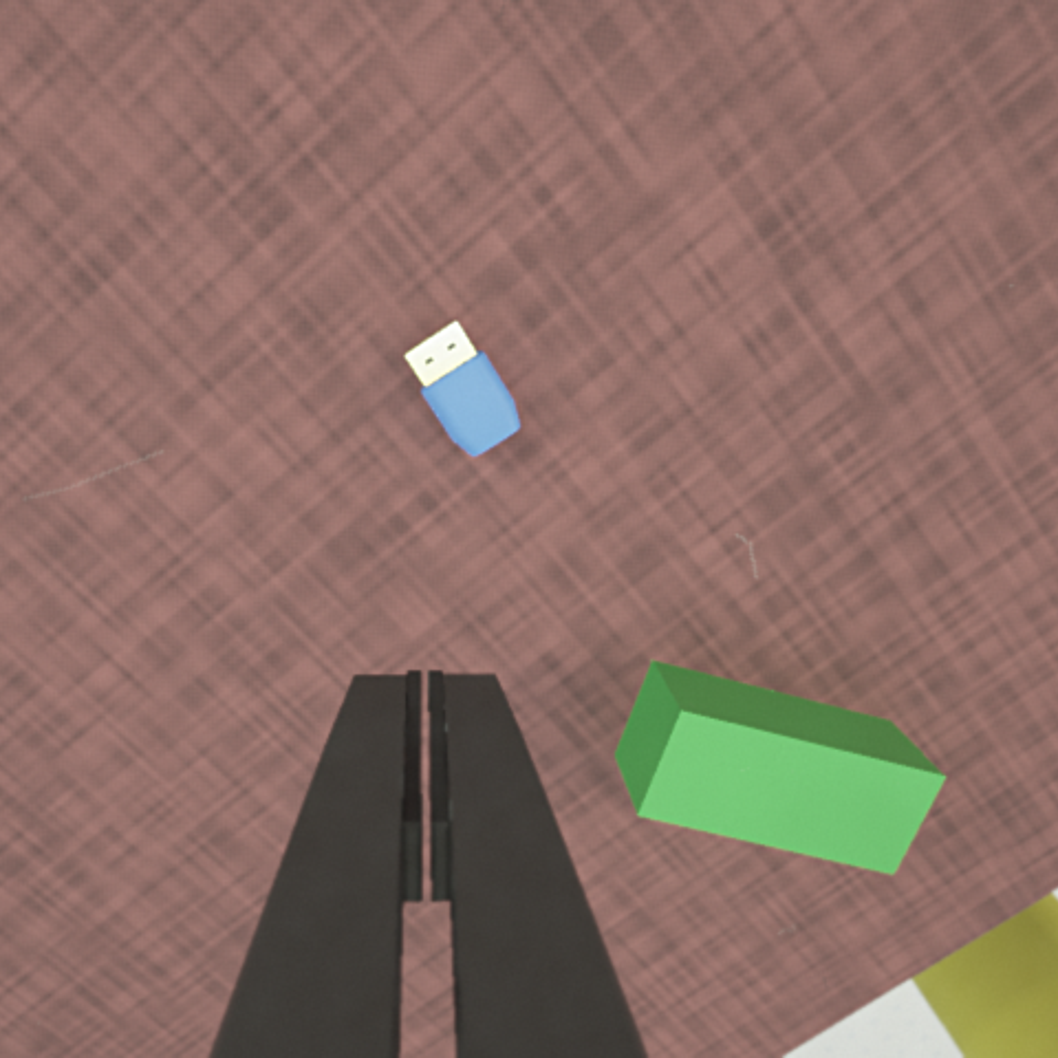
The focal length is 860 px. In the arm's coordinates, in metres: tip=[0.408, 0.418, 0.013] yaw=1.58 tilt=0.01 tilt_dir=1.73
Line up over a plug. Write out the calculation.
Plug: pixel (463, 391)
Where the gripper would land: (421, 500)
Error right in the image ≈ 0.010 m
Error up in the image ≈ 0.029 m
Image right, in the arm's axes = (cos(yaw), sin(yaw)) = (cos(1.58), sin(1.58)) = (-0.009, 1.000)
Image up, in the arm's axes = (-sin(yaw), cos(yaw)) = (-1.000, -0.009)
Move = error right × image right + error up × image up = 0.010 × (-0.009, 1.000) + 0.029 × (-1.000, -0.009) = (-0.029, 0.010) m
Goal = tip + move = (0.408, 0.418) + (-0.029, 0.010) = (0.379, 0.428) m
Distance to move = √((-0.029)² + 0.010²) = 0.031 m
Lined up already (within 0.02 m)? 0.031 ≥ 0.02, so no
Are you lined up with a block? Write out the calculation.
Block: pixel (774, 768)
Where the gripper would land: (421, 500)
Error right in the image ≈ 0.087 m
Error up in the image ≈ -0.062 m
Image right, in the arm's axes = (cos(yaw), sin(yaw)) = (cos(1.58), sin(1.58)) = (-0.009, 1.000)
Image up, in the arm's axes = (-sin(yaw), cos(yaw)) = (-1.000, -0.009)
Move = error right × image right + error up × image up = 0.087 × (-0.009, 1.000) + (-0.062) × (-1.000, -0.009) = (0.061, 0.088) m
Goal = tip + move = (0.408, 0.418) + (0.061, 0.088) = (0.469, 0.506) m
Distance to move = √(0.061² + 0.088²) = 0.107 m
Lined up (within 0.02 m)? 0.107 ≥ 0.02, so no
